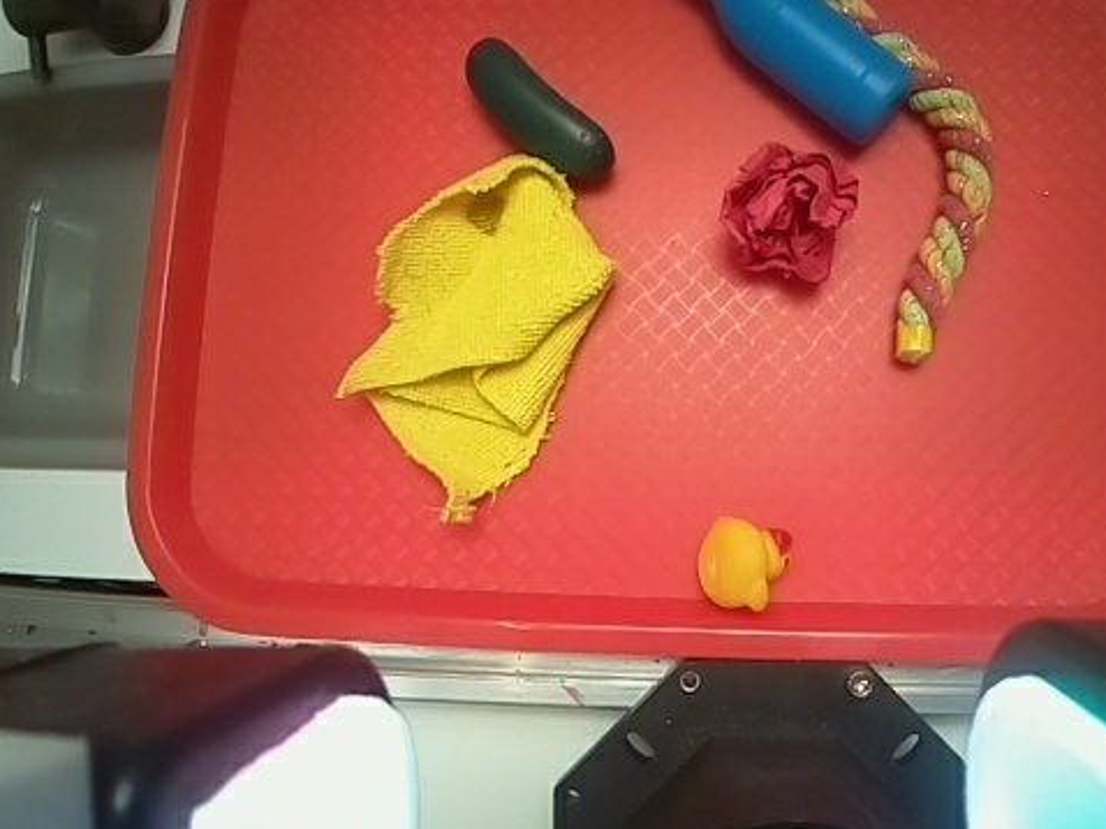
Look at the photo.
[request] In this picture, how far from the camera is the yellow duck, in centimetres? Roughly is fine. Tell me briefly.
[reply] Its depth is about 27 centimeters.
[request] Width across the yellow duck, please. I need it in centimetres. Roughly is fine. Tell me briefly.
[reply] I'd put it at 3 centimeters.
